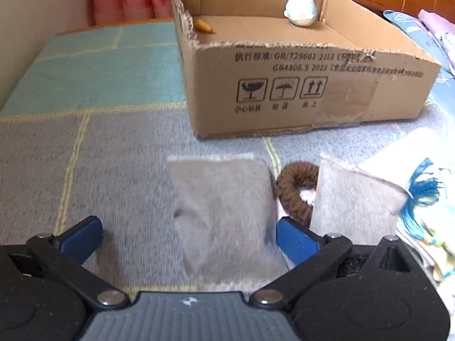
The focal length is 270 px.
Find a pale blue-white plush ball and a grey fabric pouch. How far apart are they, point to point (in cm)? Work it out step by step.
Pale blue-white plush ball: pixel (301, 10), depth ≈ 31.5 cm
Grey fabric pouch: pixel (225, 209), depth ≈ 14.1 cm
Gap in the image plane ≈ 27.3 cm
Depth gap = 31.5 - 14.1 = 17.4 cm
Distance = √(gap in the image plane² + depth gap²) = √(27.3² + 17.4²) = 32.4 cm
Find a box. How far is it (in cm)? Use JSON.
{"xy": [265, 74], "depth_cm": 16.2}
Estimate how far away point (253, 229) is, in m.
0.135
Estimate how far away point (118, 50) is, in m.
0.311
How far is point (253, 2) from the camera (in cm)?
34.7
